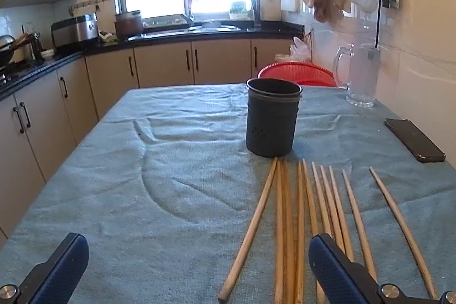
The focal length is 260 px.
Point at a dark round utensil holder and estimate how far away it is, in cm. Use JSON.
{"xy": [272, 117], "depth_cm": 34.4}
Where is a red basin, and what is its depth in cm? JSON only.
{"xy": [297, 75], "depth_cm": 104.8}
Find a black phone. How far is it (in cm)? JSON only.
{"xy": [414, 140], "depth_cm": 38.2}
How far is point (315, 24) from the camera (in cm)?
118.1
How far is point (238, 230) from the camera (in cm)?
26.3
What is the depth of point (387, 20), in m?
0.574
